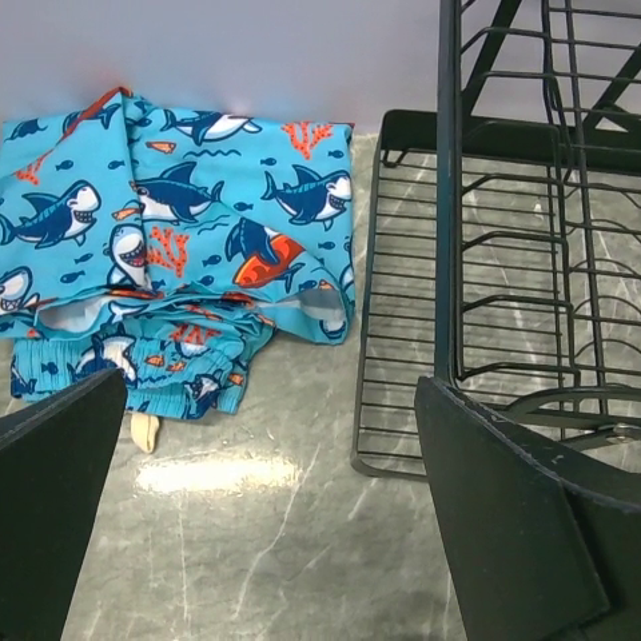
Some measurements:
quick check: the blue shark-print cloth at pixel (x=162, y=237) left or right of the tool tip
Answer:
My answer: left.
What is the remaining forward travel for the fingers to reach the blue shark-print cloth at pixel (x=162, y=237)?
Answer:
About 23 cm along the axis.
